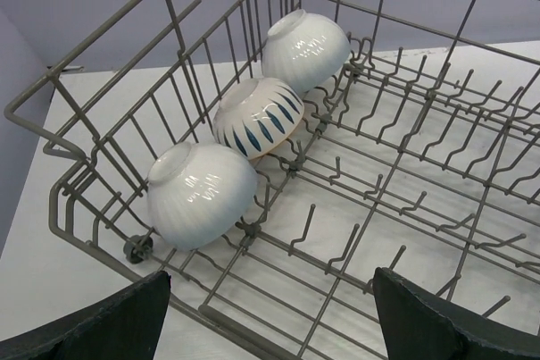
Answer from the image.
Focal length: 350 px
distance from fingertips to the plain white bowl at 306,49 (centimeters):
33
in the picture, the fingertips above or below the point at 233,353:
above
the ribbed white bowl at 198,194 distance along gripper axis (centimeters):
14
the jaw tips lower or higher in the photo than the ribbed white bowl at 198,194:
lower
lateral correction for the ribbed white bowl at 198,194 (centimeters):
left by 7
